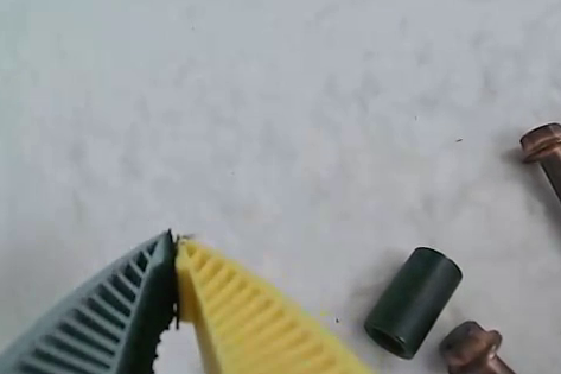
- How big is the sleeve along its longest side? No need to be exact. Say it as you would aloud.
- thirty-eight millimetres
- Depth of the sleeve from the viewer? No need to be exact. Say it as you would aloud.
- one hundred seventy-seven millimetres
